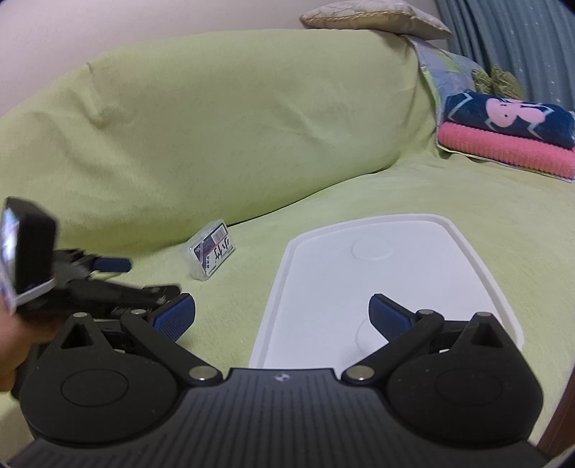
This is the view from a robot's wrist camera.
I need the actual distance from the spot at pixel column 273, row 226 to the beige cushion at column 373, row 18, not the on-screen one.
0.718 m
Does the spot at pixel column 273, row 226 appear deeper in the image than the spot at pixel column 364, row 137? (yes/no)
no
In this photo, does the beige cushion at column 373, row 18 lie less than 0.3 m from the point the shot was taken from? (yes/no)
no
For the spot at pixel column 310, row 208 and the white tray at column 424, row 273, which is farther from the camera?
the spot at pixel column 310, row 208
Tell me the distance from the viewpoint to the spot at pixel column 454, row 303.
0.200 m
